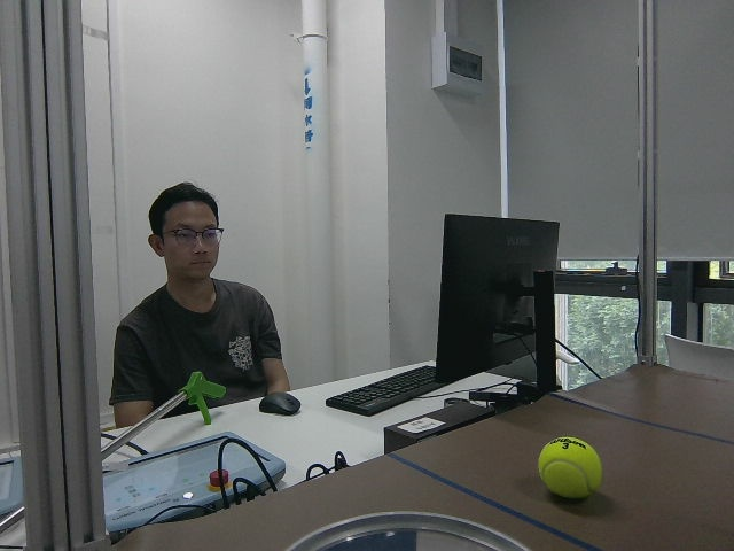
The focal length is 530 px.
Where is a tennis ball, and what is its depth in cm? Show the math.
Location: (569, 465)
Opposite edges: (538, 467), (601, 467)
Size in pixels = 601 − 538 = 63 px
Actual size ≈ 6.8 cm
Depth = focal length × actual size / size in pixels = 530 × 6.8 / 63 = 57.2 cm
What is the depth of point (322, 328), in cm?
259.3
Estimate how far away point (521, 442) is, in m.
0.78
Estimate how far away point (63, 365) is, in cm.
46.7
